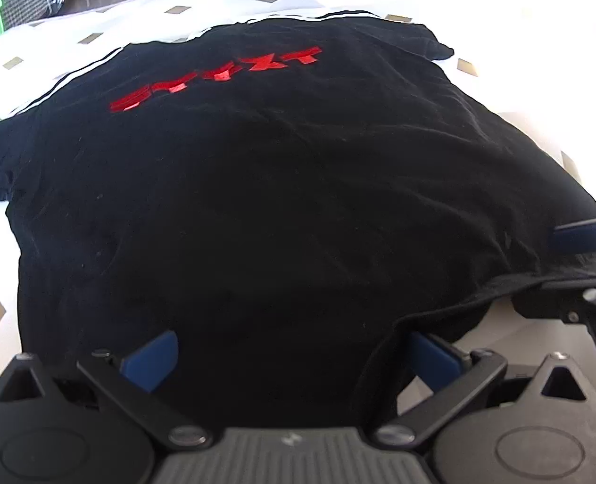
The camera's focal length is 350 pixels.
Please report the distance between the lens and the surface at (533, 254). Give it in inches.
8.1in
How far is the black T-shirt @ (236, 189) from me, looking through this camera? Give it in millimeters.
226mm
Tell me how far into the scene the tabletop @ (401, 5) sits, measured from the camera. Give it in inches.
20.8in
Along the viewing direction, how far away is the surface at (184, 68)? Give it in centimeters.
32.3cm
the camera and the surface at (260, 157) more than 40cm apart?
no
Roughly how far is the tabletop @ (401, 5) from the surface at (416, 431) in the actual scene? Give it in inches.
27.3in
